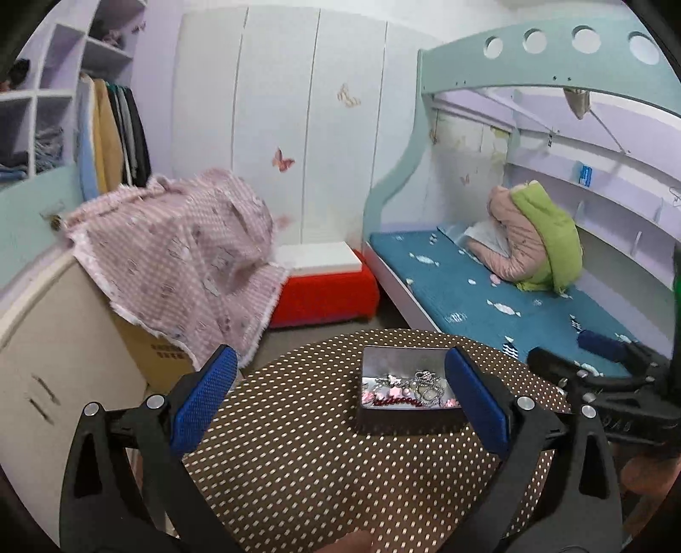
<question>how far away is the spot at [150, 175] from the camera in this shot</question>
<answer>about 99.3 cm</answer>
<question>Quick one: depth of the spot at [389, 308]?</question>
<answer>about 164.4 cm</answer>
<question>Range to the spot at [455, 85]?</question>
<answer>about 93.5 cm</answer>
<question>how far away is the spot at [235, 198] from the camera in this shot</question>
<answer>about 101.9 cm</answer>
